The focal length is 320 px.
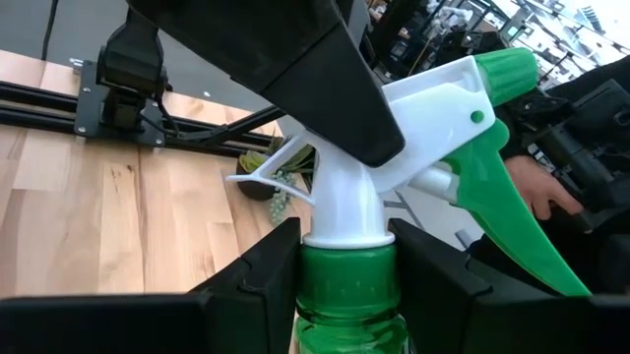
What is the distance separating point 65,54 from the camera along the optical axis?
6.216 ft

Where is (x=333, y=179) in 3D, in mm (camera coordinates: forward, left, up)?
(86, -4, 0)

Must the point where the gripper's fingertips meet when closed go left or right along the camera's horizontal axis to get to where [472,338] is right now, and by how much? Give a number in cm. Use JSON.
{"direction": "right", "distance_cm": 1.8}

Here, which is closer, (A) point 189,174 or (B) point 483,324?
(B) point 483,324

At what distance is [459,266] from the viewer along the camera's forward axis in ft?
0.23

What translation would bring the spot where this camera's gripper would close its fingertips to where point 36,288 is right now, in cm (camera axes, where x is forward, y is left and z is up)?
(22.4, 30.7, -9.6)

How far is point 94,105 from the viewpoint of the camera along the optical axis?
52.0 cm

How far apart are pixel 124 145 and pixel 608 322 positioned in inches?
24.05

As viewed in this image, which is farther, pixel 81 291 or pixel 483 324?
pixel 81 291

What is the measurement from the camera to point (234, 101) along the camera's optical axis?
8.417 feet

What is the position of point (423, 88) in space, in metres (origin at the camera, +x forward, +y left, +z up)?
(0.090, -0.030, 0.026)

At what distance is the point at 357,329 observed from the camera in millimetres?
79

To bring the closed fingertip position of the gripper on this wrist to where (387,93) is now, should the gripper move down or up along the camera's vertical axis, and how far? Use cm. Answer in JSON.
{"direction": "up", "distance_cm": 4.3}

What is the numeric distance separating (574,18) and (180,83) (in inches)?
176.30

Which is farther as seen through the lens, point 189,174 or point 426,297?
point 189,174

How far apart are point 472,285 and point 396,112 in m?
0.05

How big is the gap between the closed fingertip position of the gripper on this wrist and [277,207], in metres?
0.49

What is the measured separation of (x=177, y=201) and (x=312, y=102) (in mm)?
479

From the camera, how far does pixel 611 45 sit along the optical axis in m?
3.59

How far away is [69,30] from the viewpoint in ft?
6.79

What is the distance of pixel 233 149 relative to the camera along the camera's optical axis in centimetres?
64.2

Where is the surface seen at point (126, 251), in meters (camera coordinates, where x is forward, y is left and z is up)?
(0.409, 0.247, -0.092)

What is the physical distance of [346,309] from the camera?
0.08 m

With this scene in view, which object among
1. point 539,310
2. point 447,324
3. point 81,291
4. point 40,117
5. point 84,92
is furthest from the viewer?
point 84,92

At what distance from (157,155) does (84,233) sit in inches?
7.41

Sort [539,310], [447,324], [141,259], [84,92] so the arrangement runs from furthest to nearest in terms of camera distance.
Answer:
[84,92]
[141,259]
[447,324]
[539,310]

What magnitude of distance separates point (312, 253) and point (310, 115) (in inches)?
1.44
